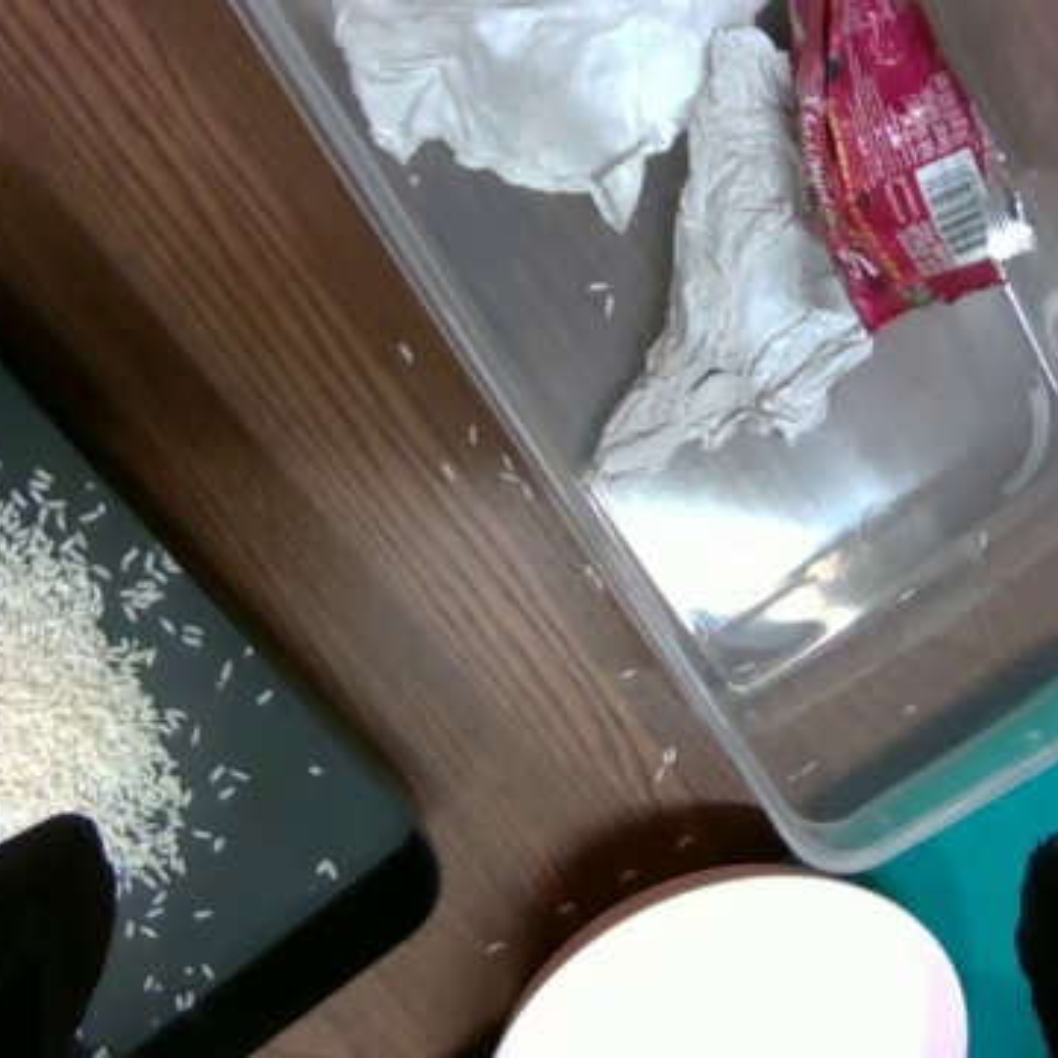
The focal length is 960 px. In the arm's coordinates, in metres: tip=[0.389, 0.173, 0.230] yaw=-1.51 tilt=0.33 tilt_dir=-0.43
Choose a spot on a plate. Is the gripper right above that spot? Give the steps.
Plate: pixel (730, 988)
Spot straight below the gripper: (457, 513)
Gap right in the picture ≈ 0.103 m
Gap up in the picture ≈ -0.187 m
Picture right, in the arm's axes = (cos(yaw), sin(yaw)) = (cos(-1.51), sin(-1.51)) = (0.061, -0.998)
Picture up, in the arm's axes = (-sin(yaw), cos(yaw)) = (0.998, 0.061)
Move = gap right × picture right + gap up × picture up = 0.103 × (0.061, -0.998) + (-0.187) × (0.998, 0.061) = (-0.180, -0.114) m
Goal = tip + move = (0.389, 0.173) + (-0.180, -0.114) = (0.209, 0.059) m
Length of the move = √((-0.180)² + (-0.114)²) = 0.213 m
Lined up (within 0.02 m)? 0.213 ≥ 0.02, so no
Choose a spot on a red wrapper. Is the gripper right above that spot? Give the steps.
Red wrapper: pixel (891, 163)
Spot straight below the gripper: (457, 513)
Gap right in the picture ≈ 0.125 m
Gap up in the picture ≈ 0.111 m
Picture right, in the arm's axes = (cos(yaw), sin(yaw)) = (cos(-1.51), sin(-1.51)) = (0.061, -0.998)
Picture up, in the arm's axes = (-sin(yaw), cos(yaw)) = (0.998, 0.061)
Move = gap right × picture right + gap up × picture up = 0.125 × (0.061, -0.998) + 0.111 × (0.998, 0.061) = (0.118, -0.118) m
Goal = tip + move = (0.389, 0.173) + (0.118, -0.118) = (0.507, 0.055) m
Length of the move = √(0.118² + (-0.118)²) = 0.167 m
Lined up (within 0.02 m)? 0.167 ≥ 0.02, so no
